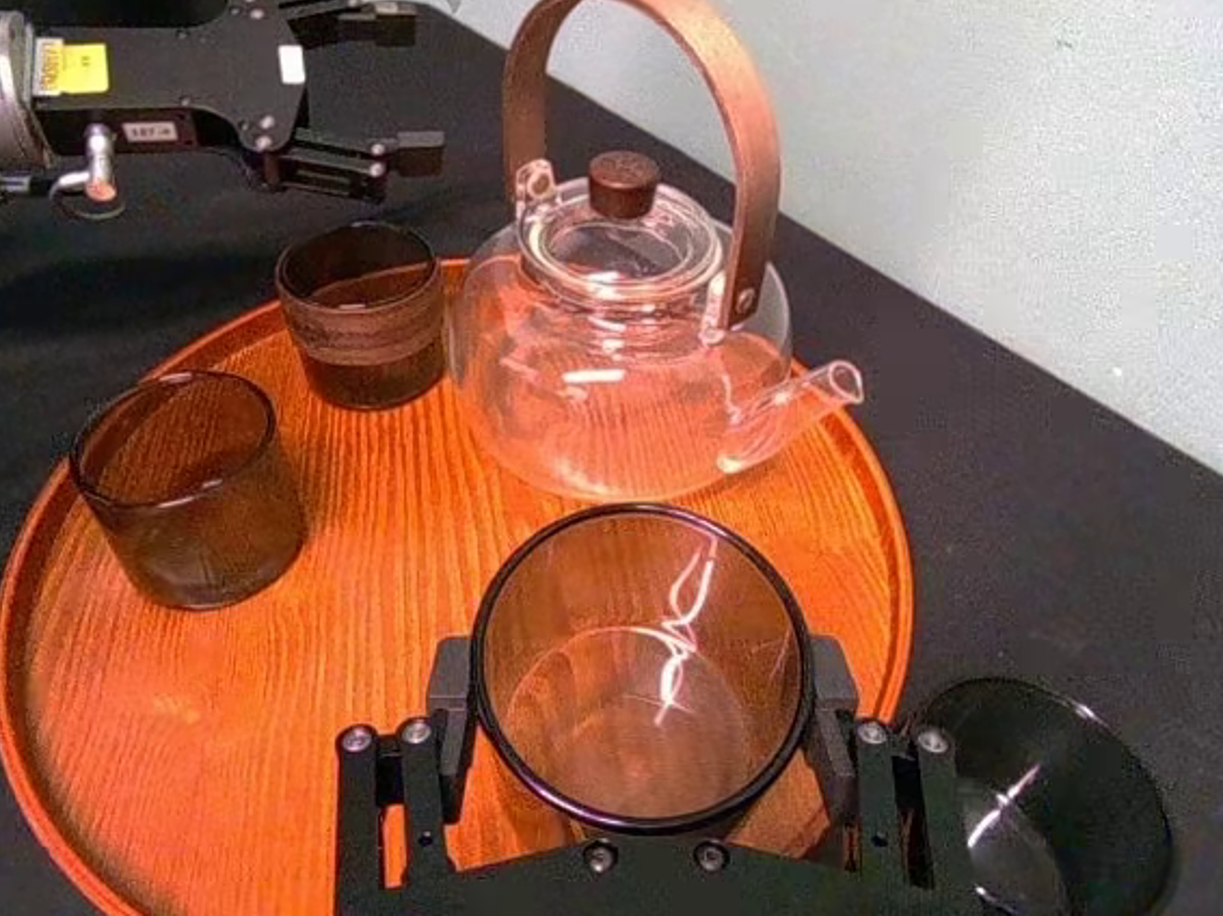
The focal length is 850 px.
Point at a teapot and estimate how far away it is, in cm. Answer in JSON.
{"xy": [619, 322], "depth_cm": 30.5}
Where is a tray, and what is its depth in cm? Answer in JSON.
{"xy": [163, 733], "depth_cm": 26.9}
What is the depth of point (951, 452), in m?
0.380
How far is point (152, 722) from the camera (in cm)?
27.1
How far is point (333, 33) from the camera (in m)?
0.376
